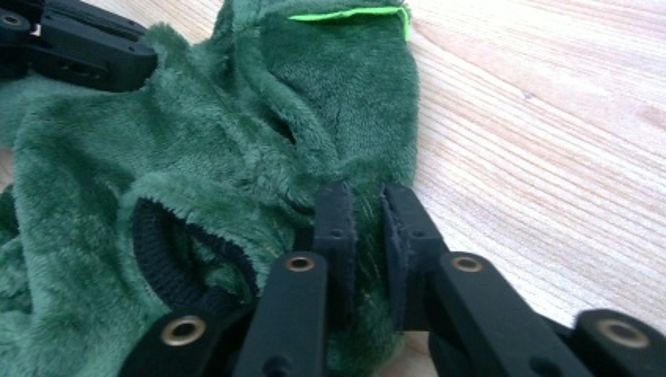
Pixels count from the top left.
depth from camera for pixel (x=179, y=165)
0.096 m
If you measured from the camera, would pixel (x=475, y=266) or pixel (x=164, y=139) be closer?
pixel (x=475, y=266)
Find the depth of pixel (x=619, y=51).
0.124 m
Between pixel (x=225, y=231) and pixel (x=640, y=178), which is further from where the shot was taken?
pixel (x=640, y=178)
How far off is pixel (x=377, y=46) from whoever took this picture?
0.103 m
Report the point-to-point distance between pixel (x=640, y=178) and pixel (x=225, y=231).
0.125 m
